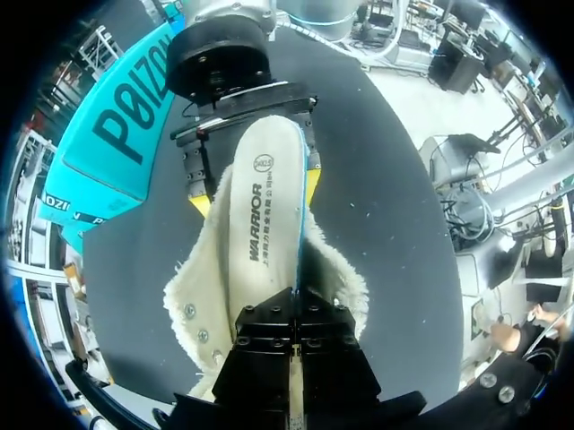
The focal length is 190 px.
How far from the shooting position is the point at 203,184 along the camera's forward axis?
0.483 feet

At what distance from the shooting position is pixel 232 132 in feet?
0.482

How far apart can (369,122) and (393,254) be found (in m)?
0.161

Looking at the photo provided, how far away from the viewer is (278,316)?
7.9 cm

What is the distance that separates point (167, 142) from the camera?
0.232 meters

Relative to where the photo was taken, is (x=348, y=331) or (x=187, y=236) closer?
(x=348, y=331)

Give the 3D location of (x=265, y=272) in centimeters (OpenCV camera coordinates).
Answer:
(-1.7, 3.2, 11.3)

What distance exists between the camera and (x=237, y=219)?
120mm

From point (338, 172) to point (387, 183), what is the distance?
0.181 ft

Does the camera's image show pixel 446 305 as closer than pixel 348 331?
No

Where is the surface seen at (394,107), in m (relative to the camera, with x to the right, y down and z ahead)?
(0.704, -0.788, 1.013)

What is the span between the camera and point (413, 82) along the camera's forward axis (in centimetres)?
107.1

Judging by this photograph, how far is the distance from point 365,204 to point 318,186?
50mm

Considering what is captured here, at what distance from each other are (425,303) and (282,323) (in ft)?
0.550

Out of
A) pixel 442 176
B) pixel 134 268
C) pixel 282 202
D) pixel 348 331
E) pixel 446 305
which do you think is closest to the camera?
pixel 348 331

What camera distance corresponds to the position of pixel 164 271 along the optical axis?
18.6cm

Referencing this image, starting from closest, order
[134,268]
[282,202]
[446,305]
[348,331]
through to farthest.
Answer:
1. [348,331]
2. [282,202]
3. [446,305]
4. [134,268]

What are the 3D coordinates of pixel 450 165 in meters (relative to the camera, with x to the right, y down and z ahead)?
(0.704, -0.248, 0.602)

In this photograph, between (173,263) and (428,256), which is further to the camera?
(173,263)

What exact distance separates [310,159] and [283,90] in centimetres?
6.3

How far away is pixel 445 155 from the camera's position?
0.613 meters

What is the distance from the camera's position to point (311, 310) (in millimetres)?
83

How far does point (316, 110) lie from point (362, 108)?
0.208 feet
